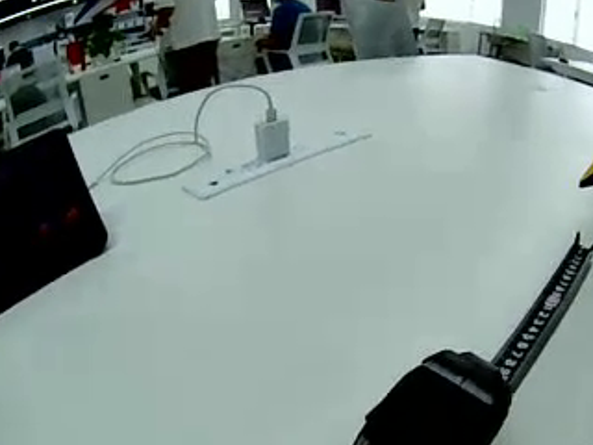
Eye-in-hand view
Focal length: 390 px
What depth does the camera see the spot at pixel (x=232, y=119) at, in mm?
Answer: 741 mm.
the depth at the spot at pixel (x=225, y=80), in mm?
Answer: 3439 mm.
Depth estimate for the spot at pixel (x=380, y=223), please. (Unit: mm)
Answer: 384 mm.
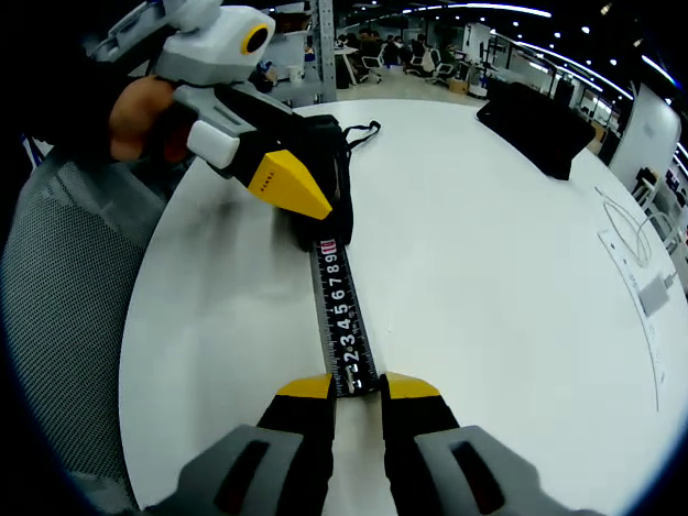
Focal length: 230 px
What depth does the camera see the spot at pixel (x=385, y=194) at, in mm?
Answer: 215 mm.
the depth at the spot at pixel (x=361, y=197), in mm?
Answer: 213 mm.
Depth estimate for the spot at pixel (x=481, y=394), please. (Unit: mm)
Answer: 106 mm.
